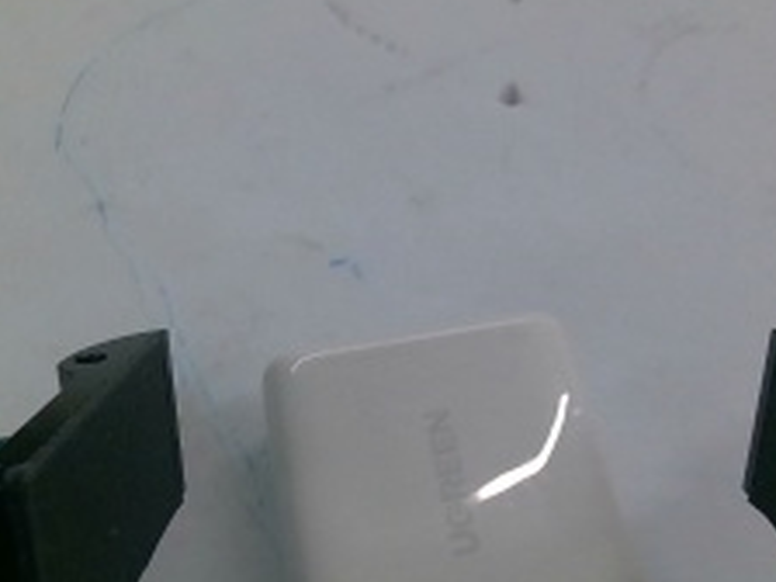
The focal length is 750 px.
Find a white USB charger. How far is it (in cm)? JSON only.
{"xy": [452, 507], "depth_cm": 10.2}
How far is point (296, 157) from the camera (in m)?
0.159
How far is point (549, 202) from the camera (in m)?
0.155
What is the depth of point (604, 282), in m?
0.147
